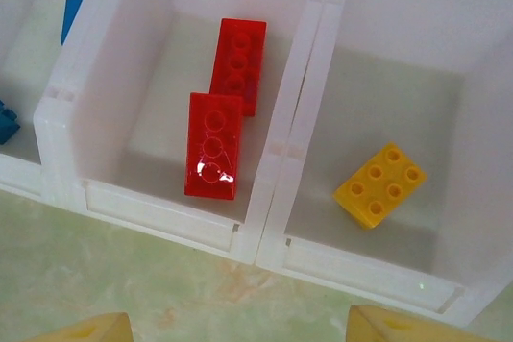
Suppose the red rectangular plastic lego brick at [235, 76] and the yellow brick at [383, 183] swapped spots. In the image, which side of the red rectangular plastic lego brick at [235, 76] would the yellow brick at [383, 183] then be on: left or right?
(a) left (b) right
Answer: (a) left
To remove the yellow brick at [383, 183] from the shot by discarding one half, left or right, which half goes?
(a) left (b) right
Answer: (b) right
